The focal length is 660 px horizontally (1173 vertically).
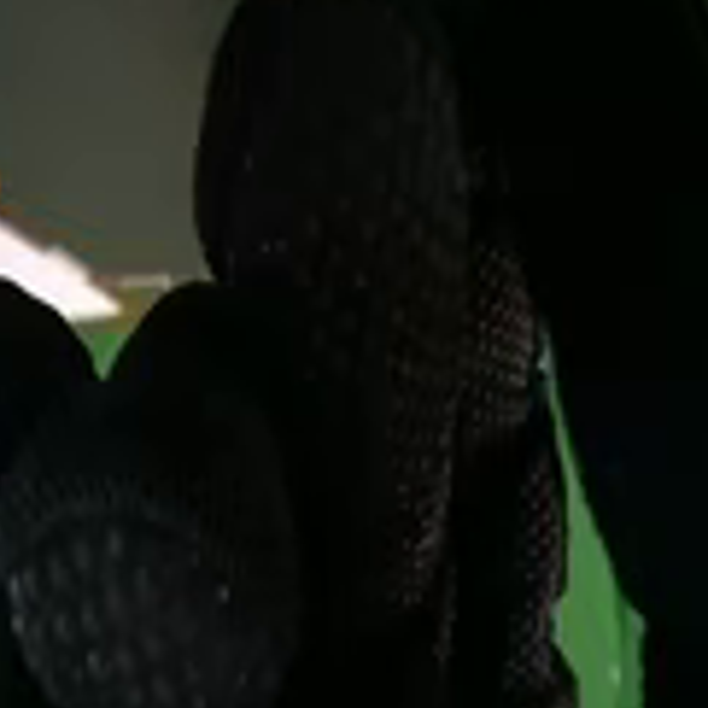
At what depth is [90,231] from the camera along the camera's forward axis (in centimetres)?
24.6

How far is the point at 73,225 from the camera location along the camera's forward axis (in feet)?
0.79

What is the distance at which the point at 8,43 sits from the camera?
0.13 m

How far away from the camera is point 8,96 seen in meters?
0.15

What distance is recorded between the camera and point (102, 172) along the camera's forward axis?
0.650 feet

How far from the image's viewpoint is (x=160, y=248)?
0.909 ft

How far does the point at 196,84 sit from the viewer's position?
0.16 m

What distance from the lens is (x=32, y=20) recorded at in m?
0.13
